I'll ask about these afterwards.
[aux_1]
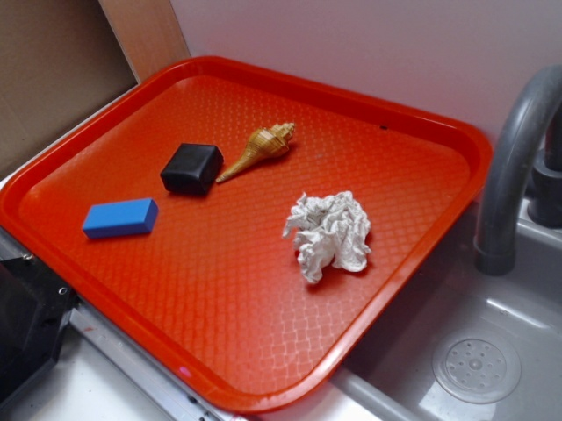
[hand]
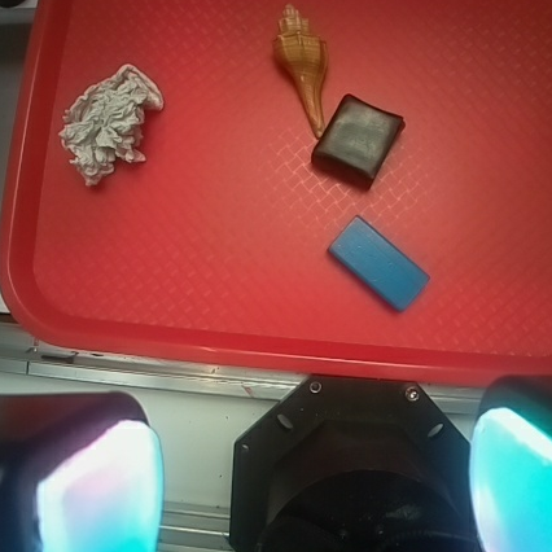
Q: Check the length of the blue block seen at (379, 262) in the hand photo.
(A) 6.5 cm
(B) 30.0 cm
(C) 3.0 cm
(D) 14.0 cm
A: A
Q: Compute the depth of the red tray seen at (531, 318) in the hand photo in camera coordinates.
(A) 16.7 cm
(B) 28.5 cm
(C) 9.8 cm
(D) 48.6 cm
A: B
